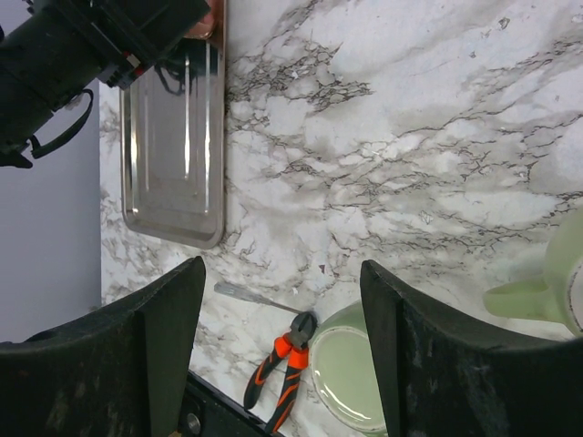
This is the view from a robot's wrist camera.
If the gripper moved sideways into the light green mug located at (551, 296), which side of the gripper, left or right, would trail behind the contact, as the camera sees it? left
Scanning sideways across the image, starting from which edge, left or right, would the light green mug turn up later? left
